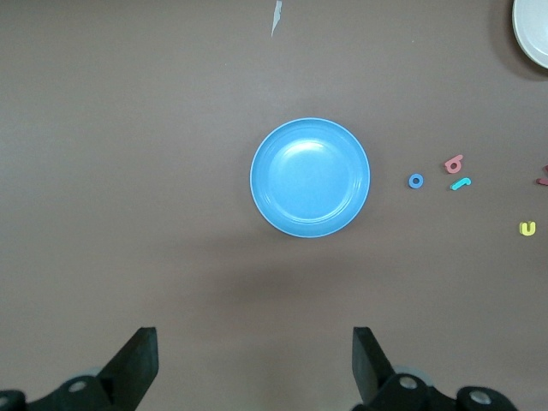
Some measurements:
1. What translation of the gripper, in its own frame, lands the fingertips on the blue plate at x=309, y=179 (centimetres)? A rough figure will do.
right: 7 cm / up: 8 cm / forward: 41 cm
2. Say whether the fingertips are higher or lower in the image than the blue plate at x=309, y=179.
lower
